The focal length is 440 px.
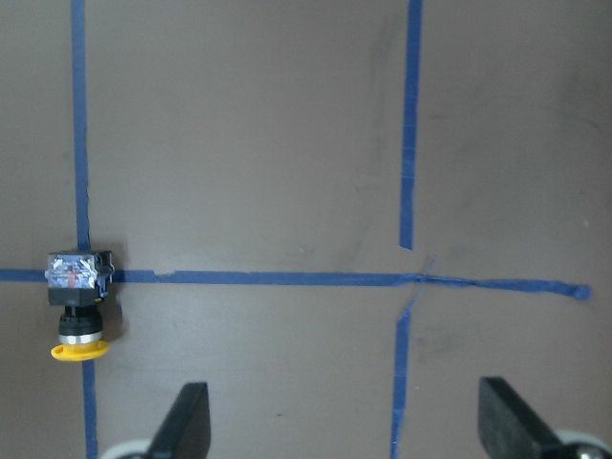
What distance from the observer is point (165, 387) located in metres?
0.346

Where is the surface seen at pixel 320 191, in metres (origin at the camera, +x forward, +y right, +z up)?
(0.327, 0.010, 0.029)

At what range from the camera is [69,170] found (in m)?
0.333

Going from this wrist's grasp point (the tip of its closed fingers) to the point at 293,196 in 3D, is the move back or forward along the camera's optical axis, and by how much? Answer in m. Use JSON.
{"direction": "forward", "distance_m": 0.167}

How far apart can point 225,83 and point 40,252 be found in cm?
19.2

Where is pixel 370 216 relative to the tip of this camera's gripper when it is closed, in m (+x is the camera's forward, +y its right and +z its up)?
(0.166, 0.034, 0.069)

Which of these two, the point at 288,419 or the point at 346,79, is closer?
the point at 346,79

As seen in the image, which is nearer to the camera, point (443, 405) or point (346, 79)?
point (346, 79)

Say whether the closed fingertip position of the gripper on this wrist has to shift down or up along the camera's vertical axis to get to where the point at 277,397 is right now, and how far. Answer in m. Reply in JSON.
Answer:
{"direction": "down", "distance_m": 0.071}

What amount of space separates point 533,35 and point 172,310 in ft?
1.078

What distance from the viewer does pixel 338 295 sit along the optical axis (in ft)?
1.094

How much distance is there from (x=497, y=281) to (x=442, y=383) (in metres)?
0.088

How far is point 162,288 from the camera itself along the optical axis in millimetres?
339

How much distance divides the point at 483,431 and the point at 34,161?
1.130 ft

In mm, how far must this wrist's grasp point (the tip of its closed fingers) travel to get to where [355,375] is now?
187

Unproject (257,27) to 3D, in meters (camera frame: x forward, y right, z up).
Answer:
(0.317, -0.035, 0.146)

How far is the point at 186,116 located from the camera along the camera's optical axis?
325 mm

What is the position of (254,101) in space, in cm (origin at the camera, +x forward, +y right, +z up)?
(32.2, -3.8, 9.4)

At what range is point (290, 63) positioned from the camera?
1.044ft

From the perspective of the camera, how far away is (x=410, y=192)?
324 millimetres

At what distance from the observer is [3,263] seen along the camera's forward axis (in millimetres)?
343

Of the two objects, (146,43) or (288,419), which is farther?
(288,419)

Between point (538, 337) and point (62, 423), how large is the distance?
0.376 m

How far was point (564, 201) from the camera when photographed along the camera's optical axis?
319 millimetres

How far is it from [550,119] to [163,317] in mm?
320
